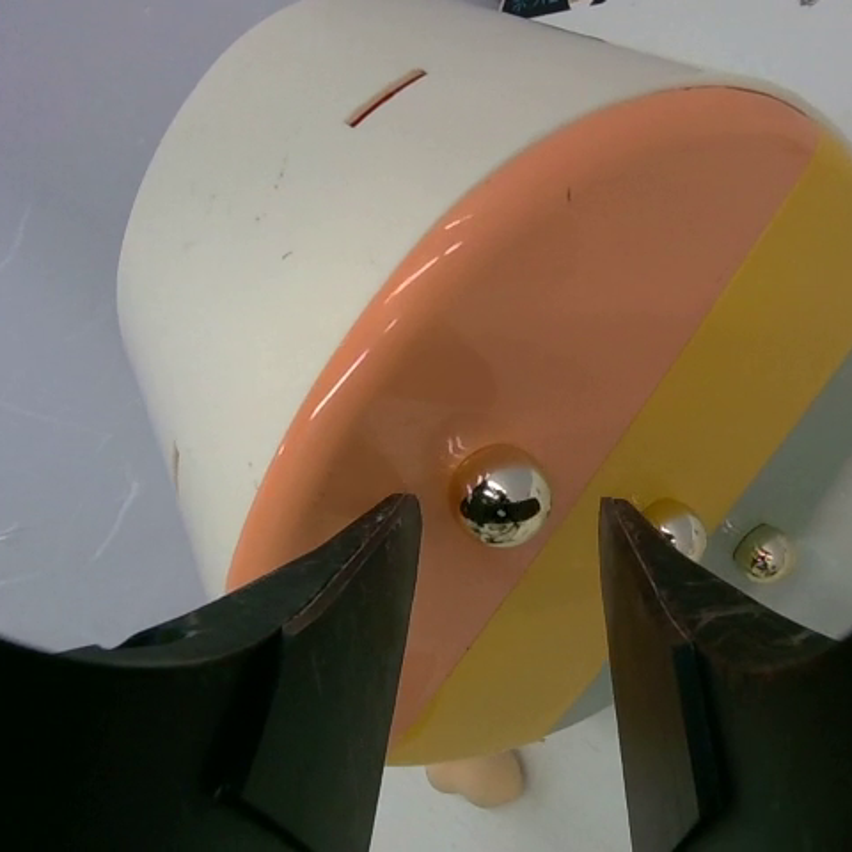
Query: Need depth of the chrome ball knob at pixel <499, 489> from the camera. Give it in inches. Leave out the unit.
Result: 6.1
